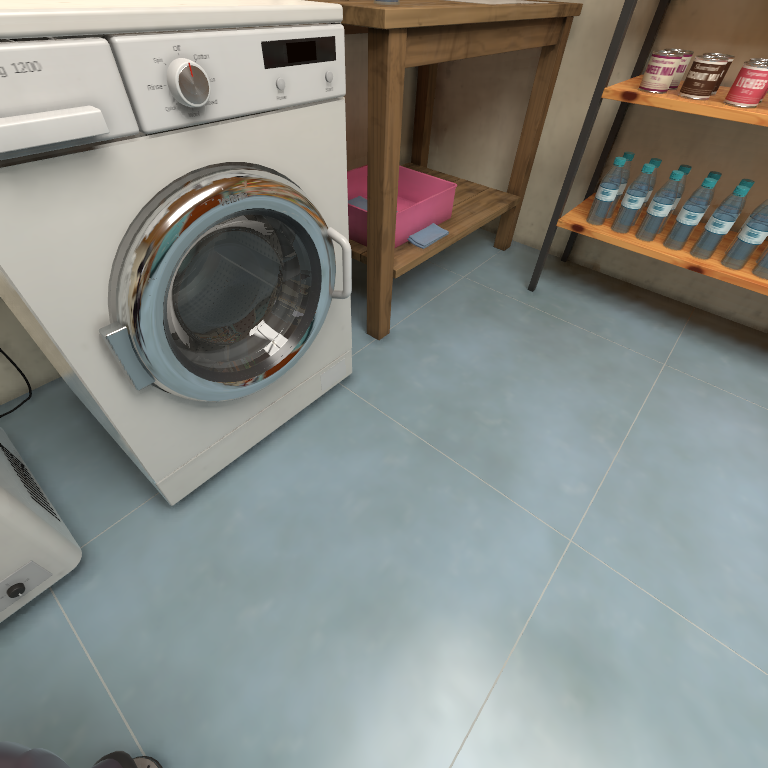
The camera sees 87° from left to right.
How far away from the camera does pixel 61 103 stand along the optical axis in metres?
0.452

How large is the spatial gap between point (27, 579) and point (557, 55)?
2.021 metres

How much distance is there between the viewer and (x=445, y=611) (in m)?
0.802

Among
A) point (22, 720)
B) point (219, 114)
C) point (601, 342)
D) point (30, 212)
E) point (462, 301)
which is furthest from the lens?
point (462, 301)

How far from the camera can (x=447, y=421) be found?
45.04 inches

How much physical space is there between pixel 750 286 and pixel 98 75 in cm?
157.0

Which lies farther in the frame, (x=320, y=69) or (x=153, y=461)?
(x=153, y=461)

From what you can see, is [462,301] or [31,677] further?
[462,301]

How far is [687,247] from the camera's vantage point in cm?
130.1

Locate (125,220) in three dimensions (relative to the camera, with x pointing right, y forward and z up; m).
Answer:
(-0.362, 0.561, 0.229)

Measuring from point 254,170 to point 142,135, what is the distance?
160 millimetres

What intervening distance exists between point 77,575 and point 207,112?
905 mm

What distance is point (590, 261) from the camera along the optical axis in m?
1.767

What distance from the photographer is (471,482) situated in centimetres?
100.9

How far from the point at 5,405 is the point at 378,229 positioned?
1159 millimetres

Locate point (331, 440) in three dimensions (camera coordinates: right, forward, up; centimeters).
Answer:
(-14.2, 108.4, -15.3)

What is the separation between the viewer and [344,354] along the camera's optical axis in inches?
45.70

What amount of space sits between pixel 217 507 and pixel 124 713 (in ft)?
1.238

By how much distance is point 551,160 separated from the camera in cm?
165.6

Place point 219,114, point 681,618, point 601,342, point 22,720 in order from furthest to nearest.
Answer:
1. point 601,342
2. point 681,618
3. point 22,720
4. point 219,114

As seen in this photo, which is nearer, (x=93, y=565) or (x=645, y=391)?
(x=93, y=565)

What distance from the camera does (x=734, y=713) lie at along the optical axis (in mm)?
705

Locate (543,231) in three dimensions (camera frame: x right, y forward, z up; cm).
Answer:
(72.9, 183.1, 69.7)
